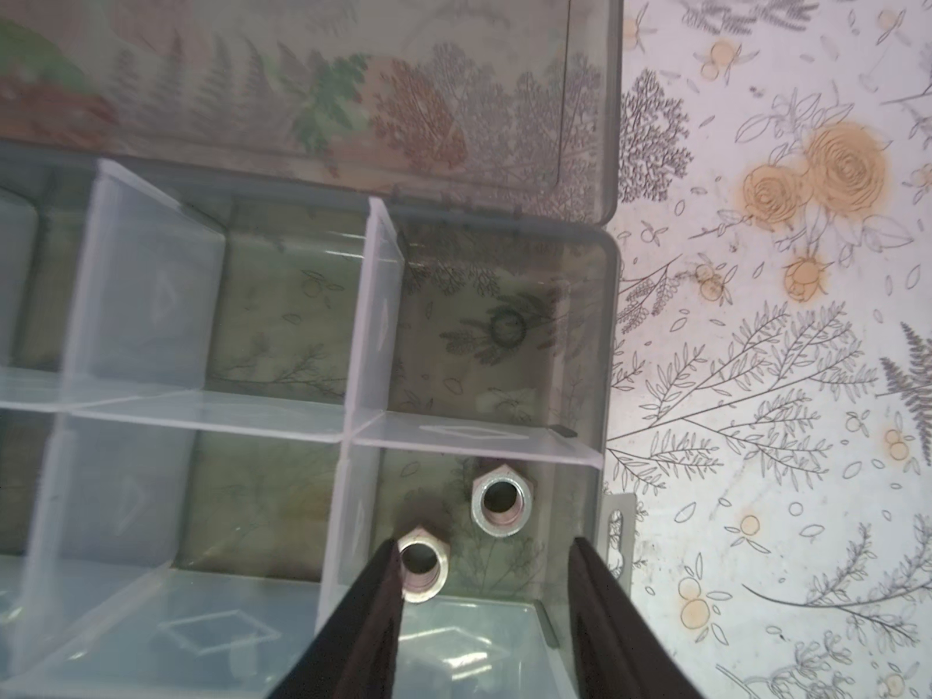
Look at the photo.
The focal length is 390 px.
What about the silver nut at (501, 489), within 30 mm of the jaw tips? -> no
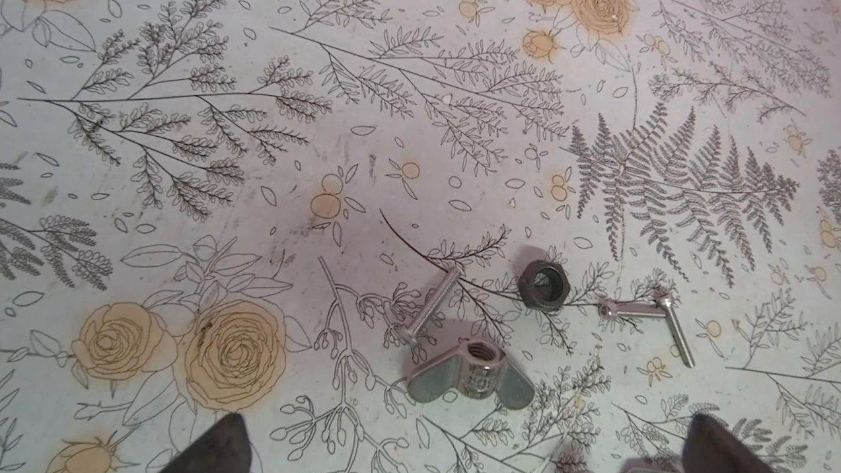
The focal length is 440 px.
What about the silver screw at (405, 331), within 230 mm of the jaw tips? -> yes
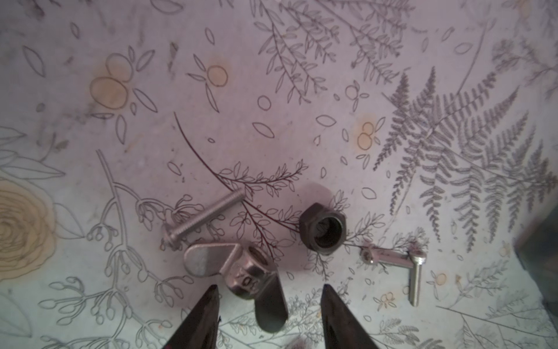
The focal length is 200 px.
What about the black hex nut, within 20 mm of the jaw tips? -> no
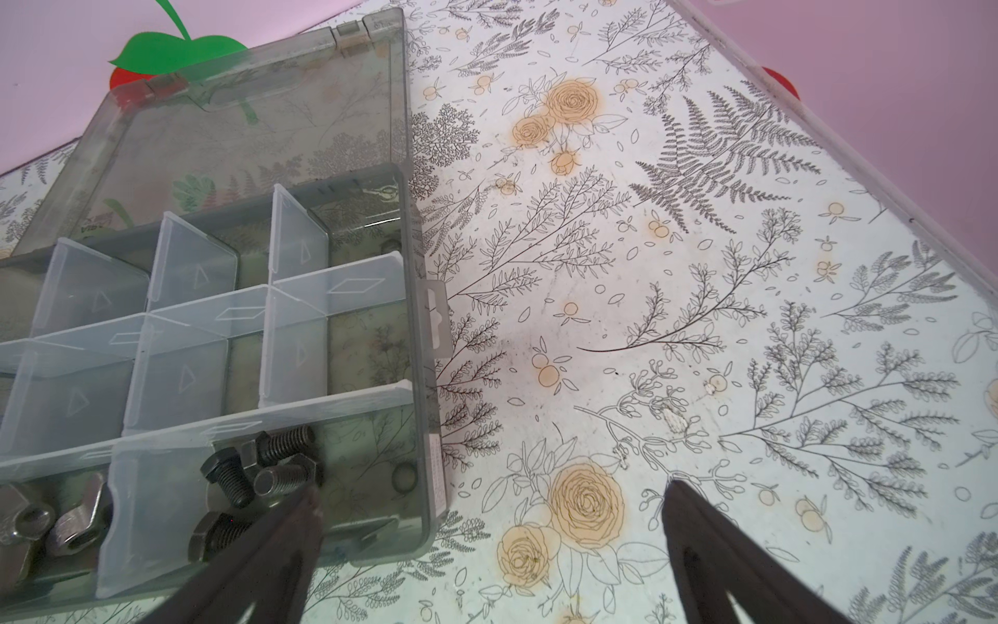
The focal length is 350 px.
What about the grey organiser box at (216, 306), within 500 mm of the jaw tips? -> yes
